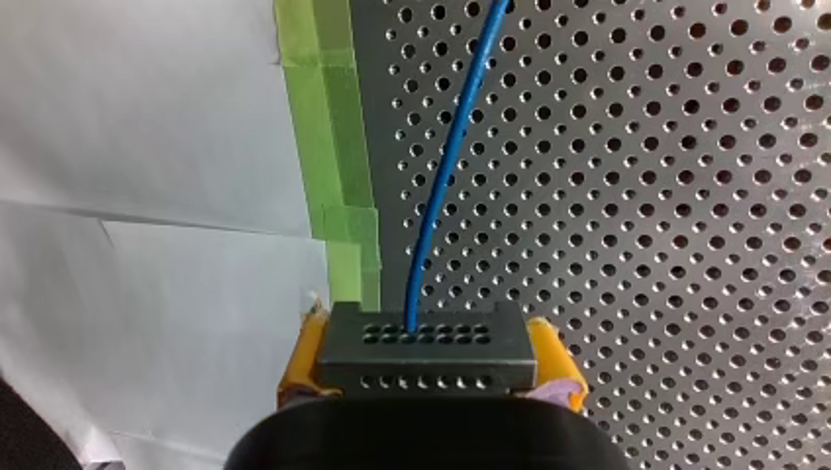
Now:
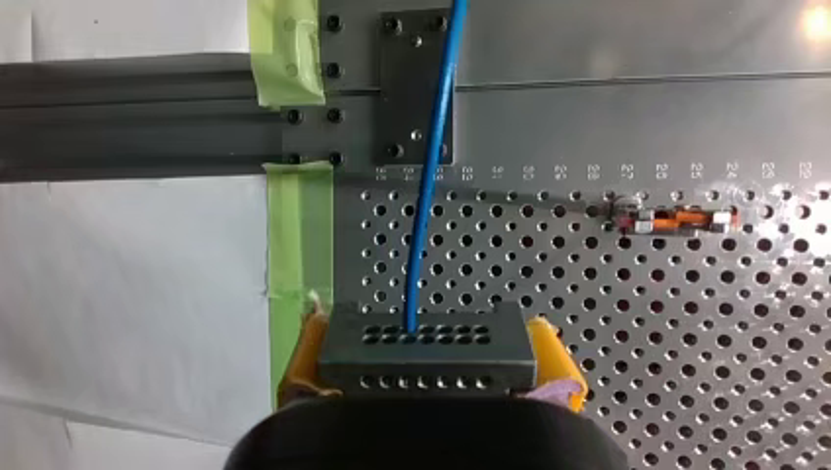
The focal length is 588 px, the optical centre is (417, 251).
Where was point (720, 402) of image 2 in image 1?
[807, 139]
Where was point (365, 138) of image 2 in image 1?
out of view
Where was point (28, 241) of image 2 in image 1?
[21, 32]
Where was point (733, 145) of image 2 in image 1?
out of view
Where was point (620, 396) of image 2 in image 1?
[688, 143]
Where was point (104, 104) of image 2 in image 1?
out of view
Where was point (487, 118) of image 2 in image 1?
out of view
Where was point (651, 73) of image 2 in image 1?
out of view
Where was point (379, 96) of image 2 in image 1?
out of view
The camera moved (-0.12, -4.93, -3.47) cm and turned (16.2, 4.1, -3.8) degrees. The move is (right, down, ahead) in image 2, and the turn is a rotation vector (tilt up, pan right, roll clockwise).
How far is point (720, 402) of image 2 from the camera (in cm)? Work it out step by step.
Match in image 1: (807, 139)
Lens distortion: small
Without the rotation = (807, 139) rotated by (-16.2, -4.1, 3.8) degrees = (747, 331)
Parallax in y = 331 - 402 = -71 px
Pixels from centre = 331 - 251 = 80 px
Depth = (focal length × move down - pixels from centre × move ahead) / parallax = (588 × (-4.93) - 80 × (-3.47)) / (-71) = (-2898.84 - (-277.6)) / (-71) = -2621.24 / (-71) = 36.9 cm
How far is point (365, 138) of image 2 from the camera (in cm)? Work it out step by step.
Match in image 1: out of view, so can't triangulate
Depth by eye ≈ 40.4 cm
